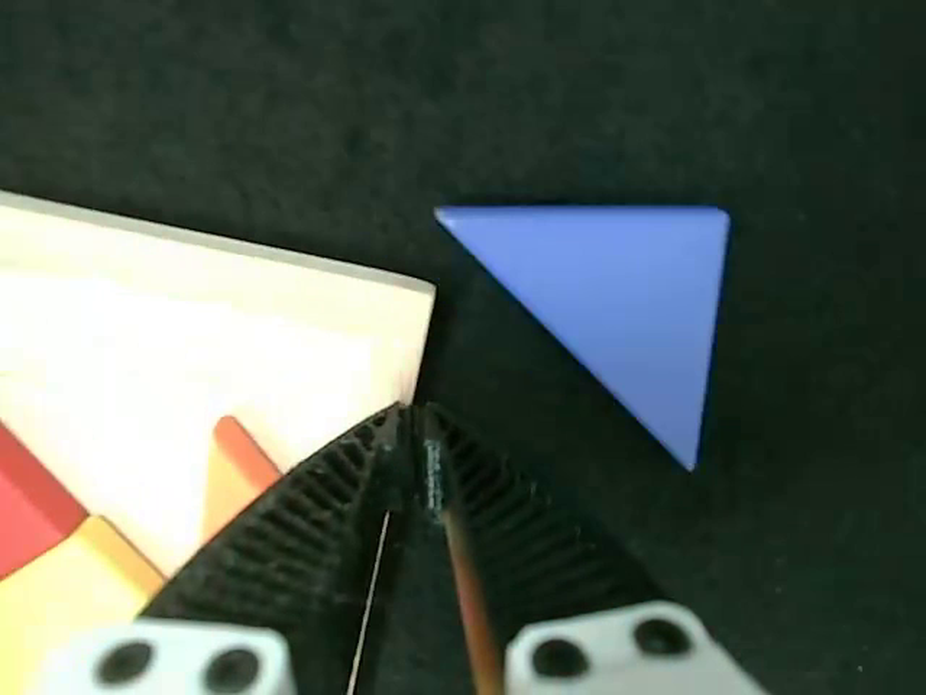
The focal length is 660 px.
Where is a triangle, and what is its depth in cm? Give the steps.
Location: (618, 281)
Edge pixels: (561, 343), (696, 208)
Apparent size = √((696 − 561)² + (343 − 208)²) = 191 px
Real size ≈ 3.3 cm
Distance = focal length × real size / apparent size = 660 × 3.3 / 191 = 11.4 cm
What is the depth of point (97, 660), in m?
0.072
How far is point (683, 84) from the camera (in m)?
0.111
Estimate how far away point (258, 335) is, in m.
0.127
